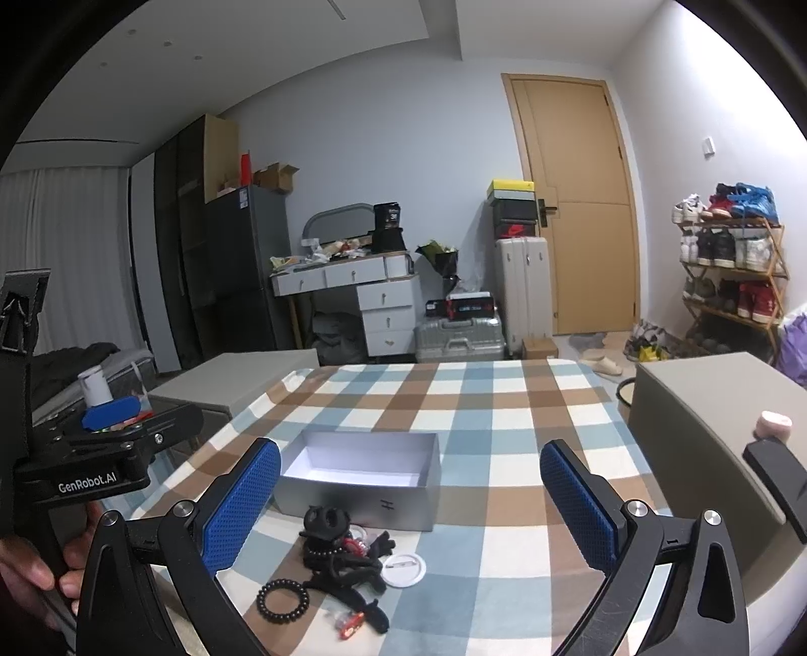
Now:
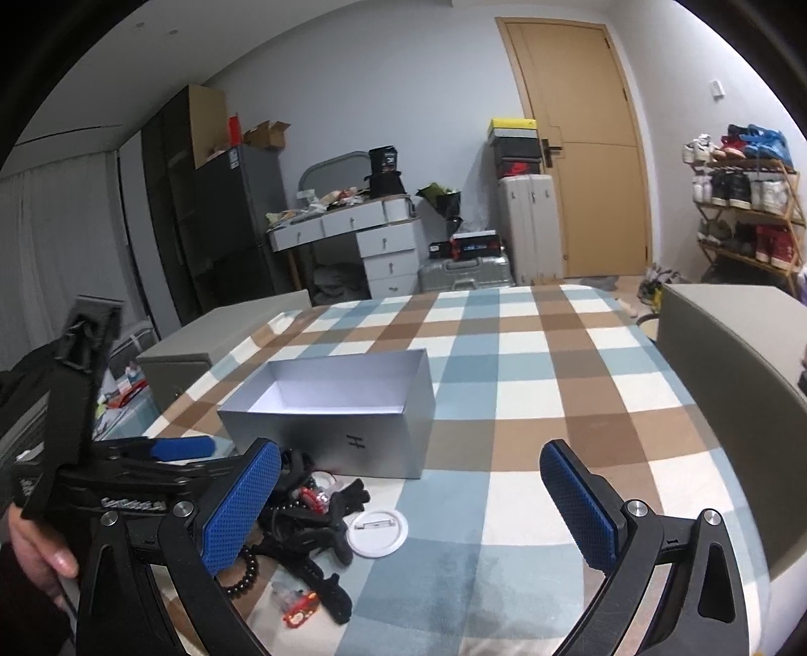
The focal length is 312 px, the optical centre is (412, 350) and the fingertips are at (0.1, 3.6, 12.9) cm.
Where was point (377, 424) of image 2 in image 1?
[404, 493]
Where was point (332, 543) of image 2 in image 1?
[371, 578]
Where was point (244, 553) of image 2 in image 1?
[294, 587]
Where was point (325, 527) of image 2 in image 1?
[368, 567]
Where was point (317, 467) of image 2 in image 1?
[351, 521]
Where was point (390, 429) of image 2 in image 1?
[413, 496]
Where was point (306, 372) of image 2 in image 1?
[334, 442]
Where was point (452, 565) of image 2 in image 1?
[460, 592]
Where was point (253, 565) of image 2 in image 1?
[305, 596]
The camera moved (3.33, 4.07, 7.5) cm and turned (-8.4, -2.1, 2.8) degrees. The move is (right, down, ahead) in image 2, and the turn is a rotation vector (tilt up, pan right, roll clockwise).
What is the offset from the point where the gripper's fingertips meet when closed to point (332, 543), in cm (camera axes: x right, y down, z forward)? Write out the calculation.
Match in image 1: (371, 578)
Lens distortion: too large to triangulate
Depth by eye: about 16.2 cm
Right of the camera: about -5.0 cm
Down from the camera: about 12.0 cm
Offset = (right, down, depth) - fingertips = (-5.0, 12.0, 16.2) - (0.1, 3.6, 12.9) = (-5.1, 8.4, 3.3) cm
Between the fingers? no
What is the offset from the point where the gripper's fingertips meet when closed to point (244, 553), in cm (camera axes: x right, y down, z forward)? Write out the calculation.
Match in image 1: (294, 587)
Lens distortion: too large to triangulate
Depth by eye: about 16.3 cm
Right of the camera: about -12.0 cm
Down from the camera: about 14.5 cm
Offset = (right, down, depth) - fingertips = (-12.0, 14.5, 16.3) - (0.1, 3.6, 12.9) = (-12.1, 10.9, 3.4) cm
Between the fingers? no
